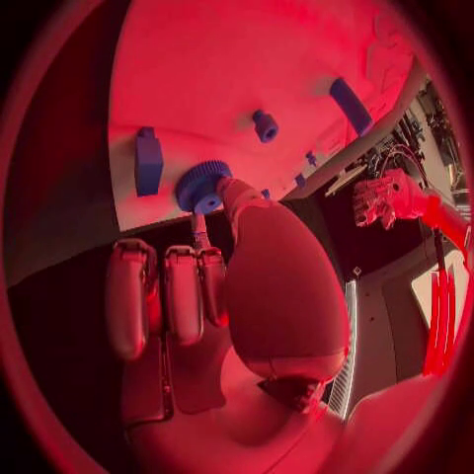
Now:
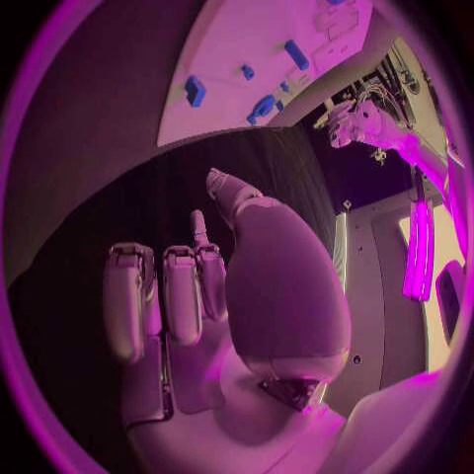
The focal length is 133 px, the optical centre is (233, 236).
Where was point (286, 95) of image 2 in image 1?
[310, 167]
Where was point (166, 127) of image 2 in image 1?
[126, 211]
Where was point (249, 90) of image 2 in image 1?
[265, 159]
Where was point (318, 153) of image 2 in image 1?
[328, 220]
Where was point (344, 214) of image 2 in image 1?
[353, 282]
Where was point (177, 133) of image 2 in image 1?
[150, 217]
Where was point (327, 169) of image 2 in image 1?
[336, 236]
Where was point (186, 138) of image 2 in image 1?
[168, 221]
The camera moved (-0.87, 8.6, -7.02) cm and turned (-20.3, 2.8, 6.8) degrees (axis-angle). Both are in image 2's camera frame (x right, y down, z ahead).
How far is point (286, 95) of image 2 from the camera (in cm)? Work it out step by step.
In image 1: (310, 167)
Lens distortion: too large to triangulate
Depth: about 26.4 cm
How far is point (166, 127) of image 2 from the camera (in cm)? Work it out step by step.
In image 1: (126, 211)
Lens distortion: too large to triangulate
Depth: about 15.2 cm
